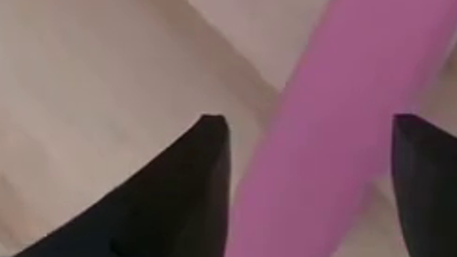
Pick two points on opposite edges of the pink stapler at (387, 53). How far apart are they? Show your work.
True span ≈ 3.2 cm
Edge pixels: (321, 17), (431, 77)
Span in pixels = √((431 - 321)² + (77 - 17)²) = 125 px
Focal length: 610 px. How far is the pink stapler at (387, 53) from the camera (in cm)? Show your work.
Distance = focal length × true span / span in pixels = 610 × 3.2 / 125 = 15.6 cm
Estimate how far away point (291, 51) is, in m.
0.228
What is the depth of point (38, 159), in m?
0.266
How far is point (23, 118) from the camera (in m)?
0.268
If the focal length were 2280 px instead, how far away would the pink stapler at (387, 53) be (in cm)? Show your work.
Distance = focal length × true span / span in pixels = 2280 × 3.2 / 125 = 58.4 cm
